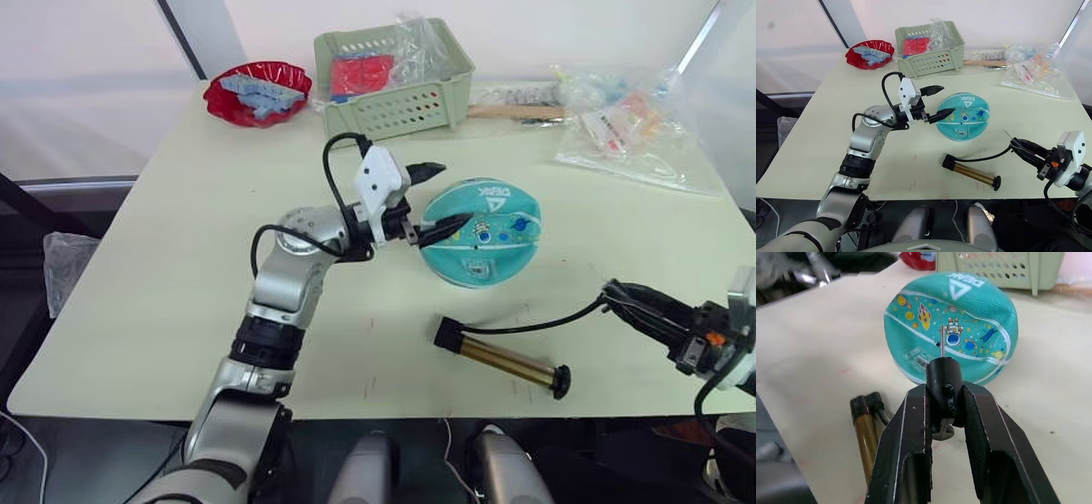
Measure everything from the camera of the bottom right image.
the spot at pixel column 756, row 389 vs the ball at pixel column 952, row 325 depth delta (m): 0.097
depth of the spot at pixel column 892, row 329 (m): 0.296
sensor-to-spot at pixel column 917, row 351 distance (m): 0.281
